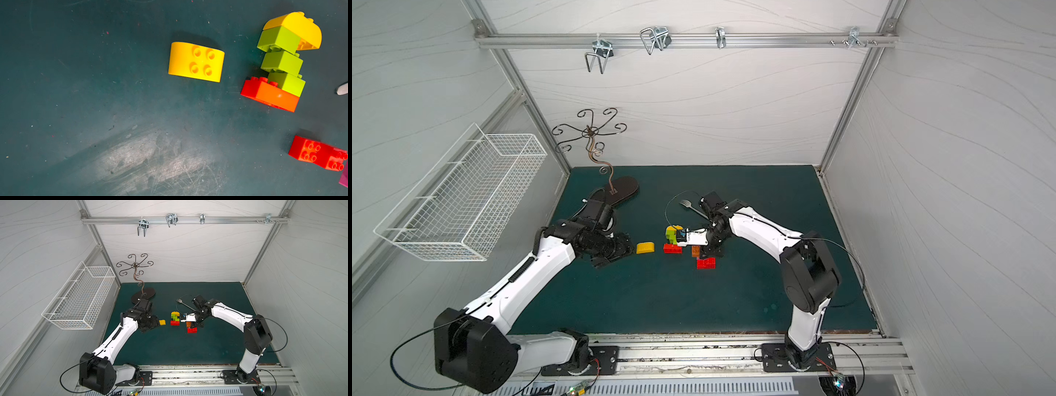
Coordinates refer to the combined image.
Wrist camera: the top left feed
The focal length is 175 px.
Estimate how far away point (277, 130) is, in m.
0.264
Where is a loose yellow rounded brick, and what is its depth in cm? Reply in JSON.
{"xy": [196, 61], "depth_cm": 18.4}
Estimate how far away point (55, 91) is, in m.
0.172
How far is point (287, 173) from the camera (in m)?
0.290
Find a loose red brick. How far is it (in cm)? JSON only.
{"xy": [318, 156], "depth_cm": 26.8}
